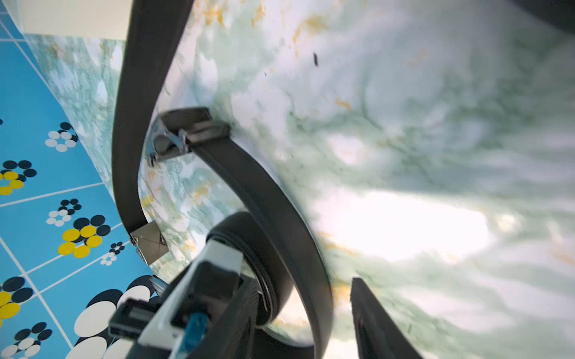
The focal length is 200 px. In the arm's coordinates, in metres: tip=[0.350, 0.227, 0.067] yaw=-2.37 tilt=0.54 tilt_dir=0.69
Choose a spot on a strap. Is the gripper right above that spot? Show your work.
Strap: at (158, 19)
Where the gripper would land: (342, 222)
Gap right in the picture ~ -0.144 m
Gap up in the picture ~ 0.122 m
Picture right, in the arm's axes = (cos(yaw), sin(yaw)) = (cos(-2.37), sin(-2.37)) = (-0.717, -0.697)
Picture up, in the arm's axes = (-sin(yaw), cos(yaw)) = (0.697, -0.717)
Move = gap right * picture right + gap up * picture up = -0.144 * (-0.717, -0.697) + 0.122 * (0.697, -0.717) = (0.188, 0.013) m
Target = tip + move = (0.350, 0.227) + (0.188, 0.013) = (0.538, 0.240) m
Distance to move = sqrt(0.188**2 + 0.013**2) = 0.188 m
Lined up (within 0.02 m)? 0.188 >= 0.02, so no
